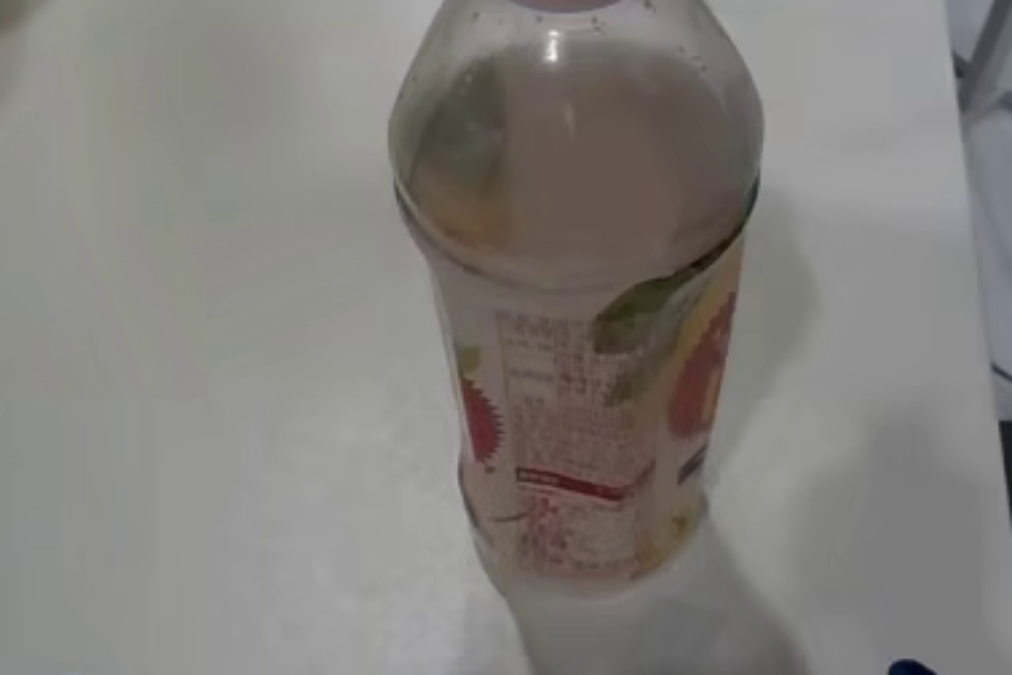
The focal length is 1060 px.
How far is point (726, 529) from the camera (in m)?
0.309
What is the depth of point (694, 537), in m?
0.307
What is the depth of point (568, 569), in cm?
28.2
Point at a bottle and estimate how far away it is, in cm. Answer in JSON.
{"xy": [579, 170], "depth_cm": 16.7}
